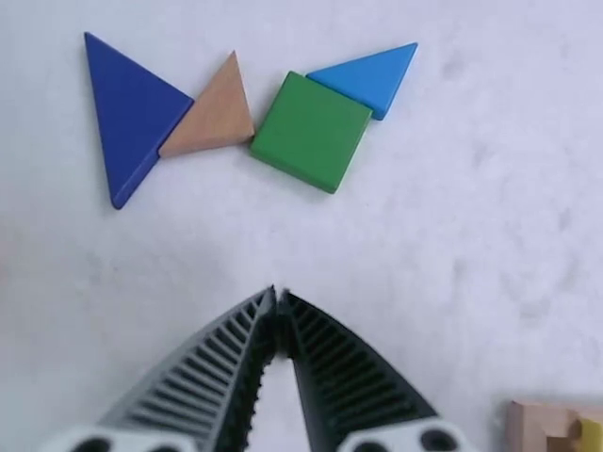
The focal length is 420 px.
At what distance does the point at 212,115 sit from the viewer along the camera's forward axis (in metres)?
0.164

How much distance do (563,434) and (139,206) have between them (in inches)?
6.92

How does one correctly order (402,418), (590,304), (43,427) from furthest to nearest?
(590,304), (43,427), (402,418)

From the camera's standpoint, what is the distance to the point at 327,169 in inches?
6.39

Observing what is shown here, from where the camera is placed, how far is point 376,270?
0.162 meters

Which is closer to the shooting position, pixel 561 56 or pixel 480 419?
pixel 480 419

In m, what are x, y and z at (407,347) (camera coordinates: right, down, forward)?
(0.039, 0.044, 0.158)

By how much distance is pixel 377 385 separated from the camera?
91 mm

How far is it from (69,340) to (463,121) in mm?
171

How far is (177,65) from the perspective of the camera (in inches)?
6.68

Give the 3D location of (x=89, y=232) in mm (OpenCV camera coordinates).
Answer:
(-77, 1, 156)

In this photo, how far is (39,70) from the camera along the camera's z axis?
0.165m

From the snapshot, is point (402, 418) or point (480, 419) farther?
point (480, 419)

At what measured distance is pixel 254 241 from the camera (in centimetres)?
16.0

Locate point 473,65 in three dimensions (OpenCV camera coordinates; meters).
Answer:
(0.072, -0.069, 0.180)

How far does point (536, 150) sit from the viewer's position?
0.176 meters

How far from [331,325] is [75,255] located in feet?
0.328

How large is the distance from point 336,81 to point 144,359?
0.416 ft

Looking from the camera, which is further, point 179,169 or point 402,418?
point 179,169

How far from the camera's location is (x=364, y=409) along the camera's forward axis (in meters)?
0.086

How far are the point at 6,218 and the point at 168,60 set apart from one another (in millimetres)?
84

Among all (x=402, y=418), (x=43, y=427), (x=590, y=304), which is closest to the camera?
(x=402, y=418)

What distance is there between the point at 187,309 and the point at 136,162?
5.7cm
